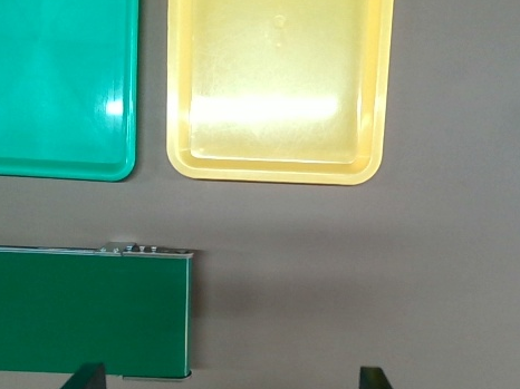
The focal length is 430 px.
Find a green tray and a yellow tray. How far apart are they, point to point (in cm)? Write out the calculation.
Green tray: at (32, 29), depth ≈ 52.9 cm
Yellow tray: at (280, 33), depth ≈ 53.3 cm
Gap in the image plane ≈ 30.7 cm
Depth gap = 53.3 - 52.9 = 0.4 cm
Distance = sqrt(gap in the image plane^2 + depth gap^2) = sqrt(30.7^2 + 0.4^2) = 30.7 cm
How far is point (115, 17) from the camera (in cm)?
52.8
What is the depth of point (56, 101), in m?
0.54
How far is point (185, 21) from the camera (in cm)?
52.1
